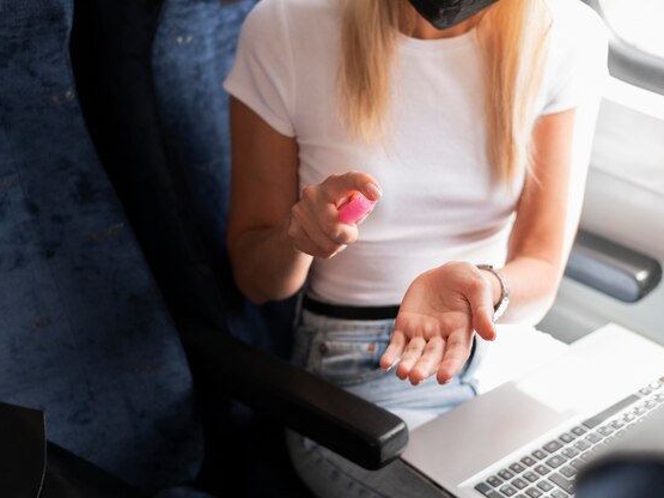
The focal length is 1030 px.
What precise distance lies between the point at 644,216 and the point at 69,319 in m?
0.95

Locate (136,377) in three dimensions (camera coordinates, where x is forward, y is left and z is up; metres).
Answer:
(1.47, 0.28, -0.18)

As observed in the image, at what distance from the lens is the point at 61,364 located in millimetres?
1413

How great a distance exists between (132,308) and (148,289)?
4 cm

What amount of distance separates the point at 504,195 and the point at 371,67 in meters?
0.27

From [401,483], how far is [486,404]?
16cm

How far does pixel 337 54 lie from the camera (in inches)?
54.7

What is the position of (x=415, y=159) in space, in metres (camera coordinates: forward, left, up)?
(1.41, -0.11, 0.12)

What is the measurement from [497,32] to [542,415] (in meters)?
0.52

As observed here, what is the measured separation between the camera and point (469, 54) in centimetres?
141

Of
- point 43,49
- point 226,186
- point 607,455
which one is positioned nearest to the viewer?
point 607,455

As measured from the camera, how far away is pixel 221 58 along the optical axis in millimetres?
1512

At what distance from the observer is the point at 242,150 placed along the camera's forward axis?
1.43m

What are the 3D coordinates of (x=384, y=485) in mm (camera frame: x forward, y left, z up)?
(1364, -70, -313)

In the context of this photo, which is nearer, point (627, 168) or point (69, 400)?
point (69, 400)

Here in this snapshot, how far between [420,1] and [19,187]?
56 centimetres

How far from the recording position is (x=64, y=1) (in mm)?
1276

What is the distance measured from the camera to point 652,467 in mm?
494

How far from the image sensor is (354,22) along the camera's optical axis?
137 cm

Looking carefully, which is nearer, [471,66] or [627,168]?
[471,66]

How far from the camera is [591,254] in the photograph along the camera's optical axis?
172 centimetres

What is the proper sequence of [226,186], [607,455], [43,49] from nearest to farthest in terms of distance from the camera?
1. [607,455]
2. [43,49]
3. [226,186]

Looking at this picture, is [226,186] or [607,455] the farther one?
[226,186]
